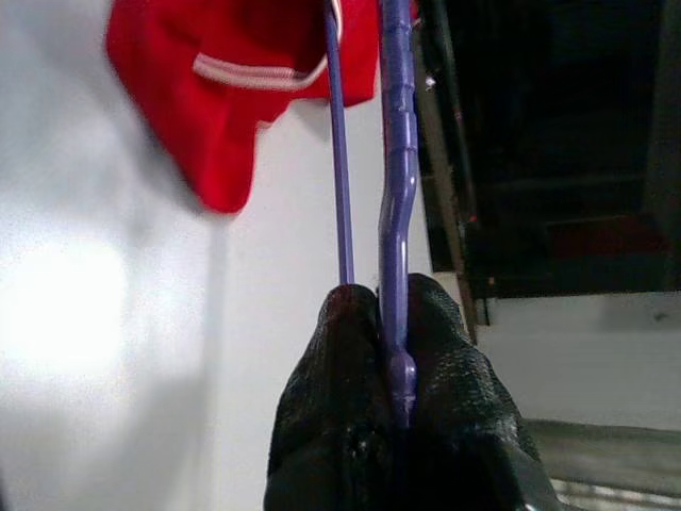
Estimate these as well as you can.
Input: Distance of point 114,280 from the lens?
Output: About 16 cm.
Input: Distance of point 285,91 from the lens?
Output: About 21 cm.
Input: Distance of point 315,386 from the lens?
Output: About 6 cm.
Input: Distance of point 23,193 from the lens?
Output: About 14 cm.
Input: Distance of point 211,357 from the lens?
Output: About 20 cm.
Input: Distance of point 72,405 from the lens?
Output: About 15 cm.
Input: What distance is point 450,408 from the camera at?
Output: About 6 cm.
